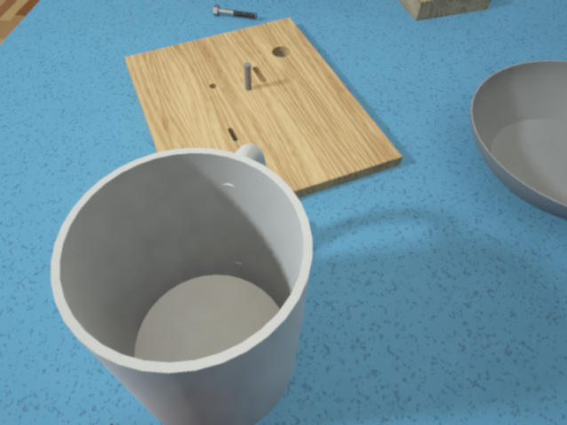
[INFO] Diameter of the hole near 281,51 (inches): 0.6
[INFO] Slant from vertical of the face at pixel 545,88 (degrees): 38
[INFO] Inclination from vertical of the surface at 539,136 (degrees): 90
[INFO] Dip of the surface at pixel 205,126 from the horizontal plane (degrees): 0
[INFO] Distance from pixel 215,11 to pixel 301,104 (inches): 6.5
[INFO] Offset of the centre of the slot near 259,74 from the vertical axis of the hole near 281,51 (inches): 1.4
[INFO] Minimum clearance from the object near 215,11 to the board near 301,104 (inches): 0.8
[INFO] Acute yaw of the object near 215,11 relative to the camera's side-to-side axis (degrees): 16
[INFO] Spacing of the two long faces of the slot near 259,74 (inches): 0.2
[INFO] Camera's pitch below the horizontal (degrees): 54
